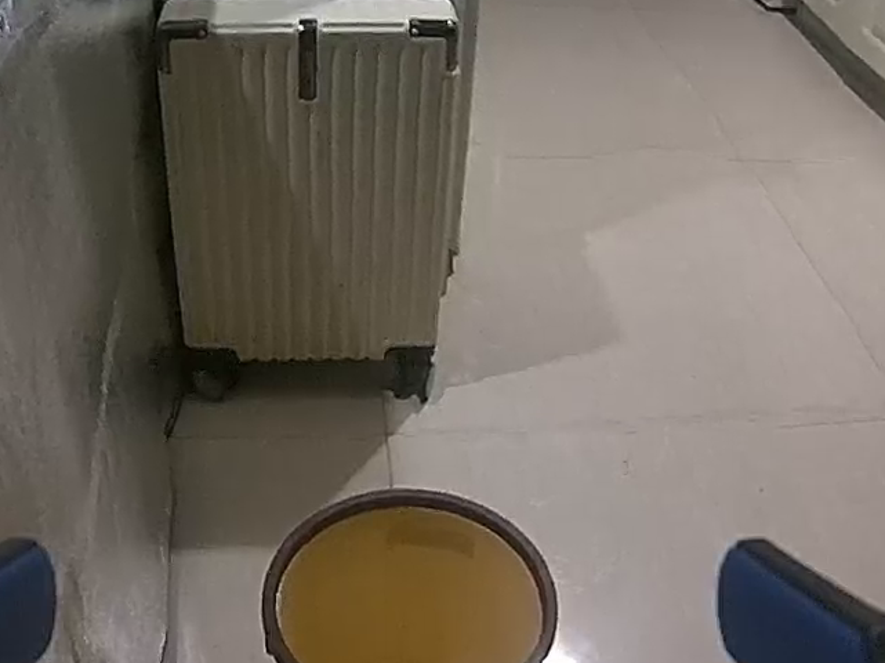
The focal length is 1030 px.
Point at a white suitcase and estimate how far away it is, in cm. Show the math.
Pixel: (307, 80)
Opposite edges: (169, 183), (462, 174)
Span in pixels = √((462 − 169)² + (183 − 174)²) = 293 px
Actual span ≈ 35.3 cm
Depth = focal length × actual span ÷ span in pixels = 1030 × 35.3 ÷ 293 = 124.1 cm
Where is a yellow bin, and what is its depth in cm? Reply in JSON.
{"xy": [407, 604], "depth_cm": 100.6}
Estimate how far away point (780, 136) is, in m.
2.100
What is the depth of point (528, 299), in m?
1.616
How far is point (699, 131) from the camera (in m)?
2.106
